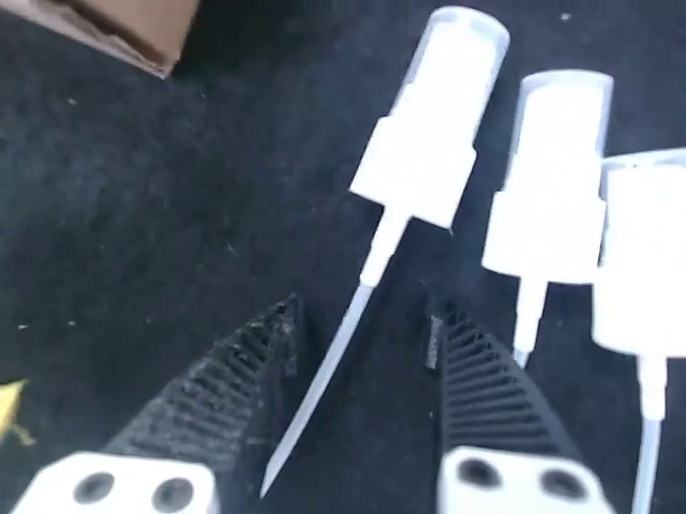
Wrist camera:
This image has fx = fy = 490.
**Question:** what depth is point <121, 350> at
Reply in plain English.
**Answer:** The depth of point <121, 350> is 0.127m.

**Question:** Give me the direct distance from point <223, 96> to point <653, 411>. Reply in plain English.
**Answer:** As the crow flies, point <223, 96> to point <653, 411> is 0.124m.

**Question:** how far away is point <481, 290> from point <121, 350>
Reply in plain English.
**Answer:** In the real scene, point <121, 350> and point <481, 290> are separated by 0.093m, point to point.

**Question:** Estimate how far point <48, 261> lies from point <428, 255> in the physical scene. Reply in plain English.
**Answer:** The estimated distance from point <48, 261> to point <428, 255> is 0.097m.

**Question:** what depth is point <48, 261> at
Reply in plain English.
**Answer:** Along the camera's viewing axis, point <48, 261> is 0.125m out.

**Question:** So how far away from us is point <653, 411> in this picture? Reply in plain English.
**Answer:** The camera is separated from point <653, 411> by 0.111m.

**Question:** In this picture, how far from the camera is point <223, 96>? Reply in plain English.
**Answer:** The picture puts point <223, 96> at a depth of 0.116m.

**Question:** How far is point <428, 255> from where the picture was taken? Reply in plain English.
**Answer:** From the viewpoint of this photo, point <428, 255> is 0.117m away.

